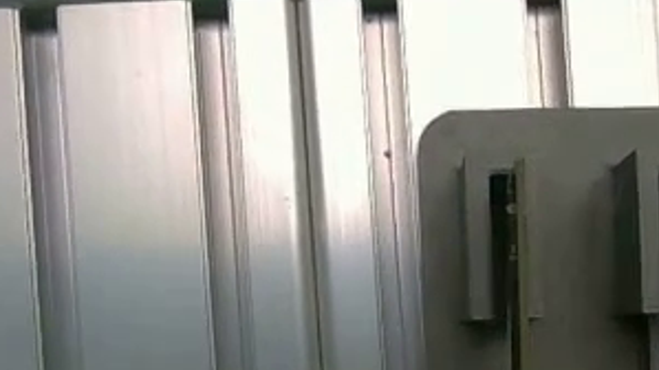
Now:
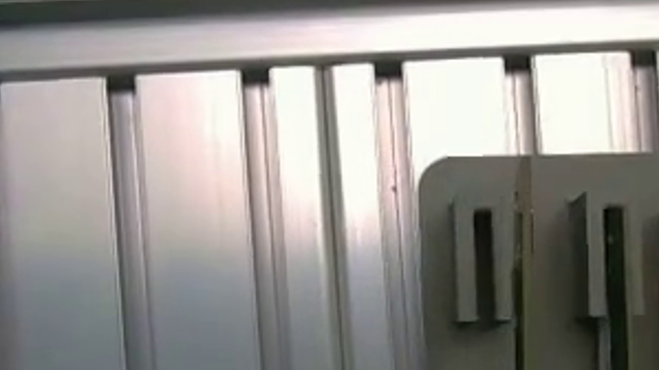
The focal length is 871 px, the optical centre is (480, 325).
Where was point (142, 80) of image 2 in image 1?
[65, 12]
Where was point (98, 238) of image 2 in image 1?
[8, 210]
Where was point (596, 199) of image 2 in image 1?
[649, 161]
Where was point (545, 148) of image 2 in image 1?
[577, 101]
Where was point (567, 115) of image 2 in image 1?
[604, 60]
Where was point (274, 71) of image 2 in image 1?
[233, 2]
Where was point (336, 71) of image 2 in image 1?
[312, 2]
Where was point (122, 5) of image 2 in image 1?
out of view
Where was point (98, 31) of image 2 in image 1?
out of view
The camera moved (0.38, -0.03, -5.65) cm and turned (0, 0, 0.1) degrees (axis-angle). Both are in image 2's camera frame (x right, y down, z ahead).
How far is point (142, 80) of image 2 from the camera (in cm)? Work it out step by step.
Match in image 1: (65, 12)
Lens distortion: small
With the camera's turn undone = (65, 12) rotated by (0, 0, -0.1) degrees = (64, 13)
Shift in x = 64 − 142 = -78 px
Pixels from centre = 64 − 480 = -416 px
Depth = (focal length × move right − pixels from centre × move ahead) ÷ shift = (871 × 0.38 − (-416) × (-5.65)) ÷ (-78) = (330.98 − 2350.4) ÷ (-78) = -2019.42 ÷ (-78) = 25.9 cm
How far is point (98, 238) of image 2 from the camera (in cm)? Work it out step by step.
Match in image 1: (8, 210)
Lens distortion: small
With the camera's turn undone = (8, 210) rotated by (0, 0, -0.1) degrees = (8, 211)
Shift in x = 8 − 98 = -90 px
Pixels from centre = 8 − 480 = -472 px
Depth = (focal length × move right − pixels from centre × move ahead) ÷ shift = (871 × 0.38 − (-472) × (-5.65)) ÷ (-90) = (330.98 − 2666.8) ÷ (-90) = -2335.82 ÷ (-90) = 26.0 cm
